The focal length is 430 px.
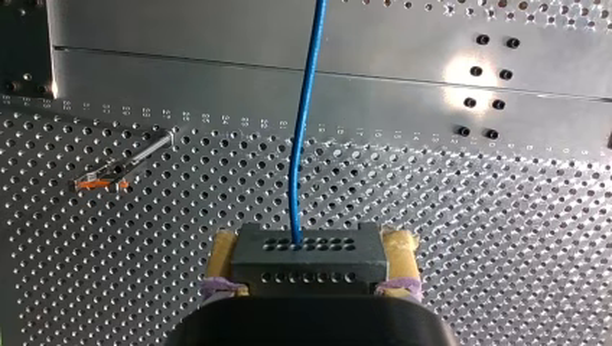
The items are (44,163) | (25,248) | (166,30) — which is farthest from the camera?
(25,248)

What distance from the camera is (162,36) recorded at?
421 mm

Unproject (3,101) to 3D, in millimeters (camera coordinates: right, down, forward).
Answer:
(-306, -84, 438)

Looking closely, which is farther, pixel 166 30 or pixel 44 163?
pixel 44 163

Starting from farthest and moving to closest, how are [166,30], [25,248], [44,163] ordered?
[25,248]
[44,163]
[166,30]

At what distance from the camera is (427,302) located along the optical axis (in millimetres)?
517

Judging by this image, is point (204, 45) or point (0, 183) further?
point (0, 183)

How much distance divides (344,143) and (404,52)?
10.7 centimetres

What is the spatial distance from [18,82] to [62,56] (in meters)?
0.052

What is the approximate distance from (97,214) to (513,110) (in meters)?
0.453

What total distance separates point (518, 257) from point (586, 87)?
0.642ft

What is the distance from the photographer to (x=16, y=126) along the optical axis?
446 mm

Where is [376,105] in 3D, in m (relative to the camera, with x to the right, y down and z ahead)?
(0.070, -0.081, 0.444)

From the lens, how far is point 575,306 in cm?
52.0

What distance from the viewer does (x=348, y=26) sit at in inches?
16.55

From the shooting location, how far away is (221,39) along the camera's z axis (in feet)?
1.387

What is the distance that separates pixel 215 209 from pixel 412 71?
0.252 m

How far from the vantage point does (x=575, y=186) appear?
0.473 m

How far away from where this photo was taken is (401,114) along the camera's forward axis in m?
0.447

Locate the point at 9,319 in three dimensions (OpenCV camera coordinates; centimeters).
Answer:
(-35.5, 16.0, 51.6)

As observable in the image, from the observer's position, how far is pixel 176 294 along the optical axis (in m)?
0.509

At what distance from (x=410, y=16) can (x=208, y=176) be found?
0.260 m

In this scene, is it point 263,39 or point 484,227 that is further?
point 484,227
